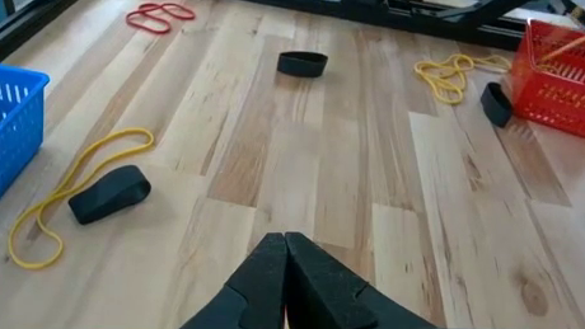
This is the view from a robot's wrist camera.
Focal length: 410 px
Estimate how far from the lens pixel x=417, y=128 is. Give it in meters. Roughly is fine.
It's 0.42 m away.
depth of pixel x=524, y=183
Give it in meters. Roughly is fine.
The depth is 0.39 m.
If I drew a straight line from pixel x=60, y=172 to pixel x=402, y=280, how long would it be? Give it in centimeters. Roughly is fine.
The distance is about 26 cm.
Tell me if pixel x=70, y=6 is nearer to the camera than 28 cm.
No
